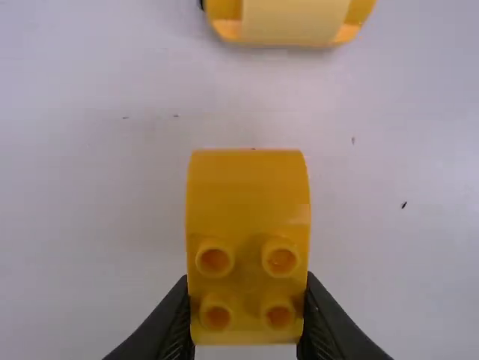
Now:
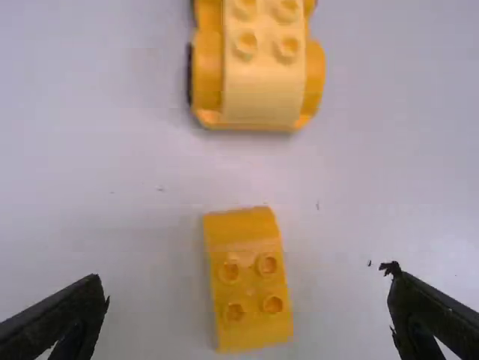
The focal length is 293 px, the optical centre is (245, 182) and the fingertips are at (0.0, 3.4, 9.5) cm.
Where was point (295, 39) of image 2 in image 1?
out of view
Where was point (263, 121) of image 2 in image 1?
[292, 36]
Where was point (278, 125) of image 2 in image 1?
[313, 41]
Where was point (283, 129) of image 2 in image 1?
[320, 45]
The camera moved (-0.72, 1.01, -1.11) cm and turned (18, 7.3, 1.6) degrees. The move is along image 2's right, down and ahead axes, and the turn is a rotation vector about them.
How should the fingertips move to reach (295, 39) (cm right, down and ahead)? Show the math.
Same point in image 1: out of view, so can't triangulate
Estimated depth ≈ 11.1 cm
Right of the camera = (x - centre x) * depth / focal length = (295 - 245) * 11.1 / 293 = 1.9 cm
Down from the camera = (y - centre y) * depth / focal length = (39 - 182) * 11.1 / 293 = -5.4 cm
From the fingertips = (right, down, depth) - fingertips = (1.9, -5.4, 11.1) - (0.0, 3.4, 9.5) = (1.9, -8.8, 1.6) cm
Would the fingertips close on that exact spot? no
